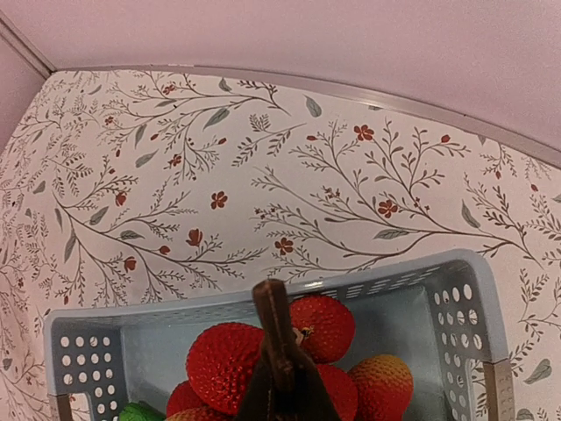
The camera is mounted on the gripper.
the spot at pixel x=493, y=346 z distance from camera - 11 centimetres
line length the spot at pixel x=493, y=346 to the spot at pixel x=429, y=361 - 8 centimetres
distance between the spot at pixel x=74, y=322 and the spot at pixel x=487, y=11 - 39 centimetres
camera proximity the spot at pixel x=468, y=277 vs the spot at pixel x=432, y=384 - the spot at pixel x=468, y=277
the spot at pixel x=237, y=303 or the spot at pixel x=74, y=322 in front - the spot at pixel x=237, y=303
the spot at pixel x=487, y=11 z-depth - 16 centimetres
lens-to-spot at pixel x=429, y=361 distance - 18 centimetres
